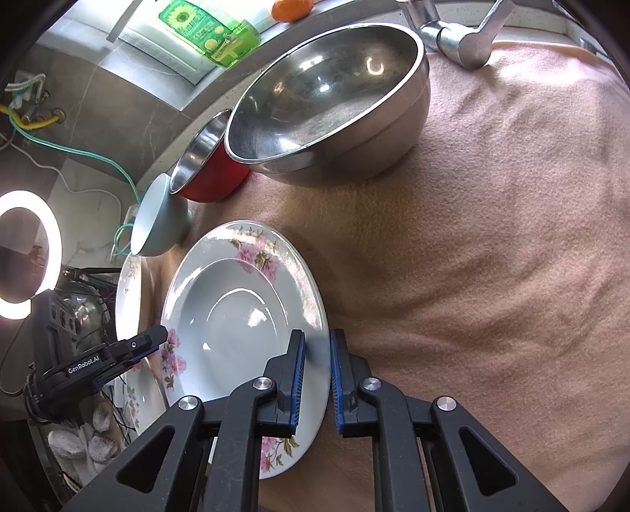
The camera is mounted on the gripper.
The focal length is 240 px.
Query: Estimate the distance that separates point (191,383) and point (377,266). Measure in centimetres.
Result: Approximately 19.5 centimeters
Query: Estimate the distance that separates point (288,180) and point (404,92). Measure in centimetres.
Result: Approximately 8.1 centimeters
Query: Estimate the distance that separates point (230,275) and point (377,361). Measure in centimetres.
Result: Approximately 12.5 centimeters
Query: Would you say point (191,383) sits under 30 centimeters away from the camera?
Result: Yes
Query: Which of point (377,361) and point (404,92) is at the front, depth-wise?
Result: Point (404,92)
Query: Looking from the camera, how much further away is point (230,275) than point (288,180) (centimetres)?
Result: Approximately 5.0 centimeters
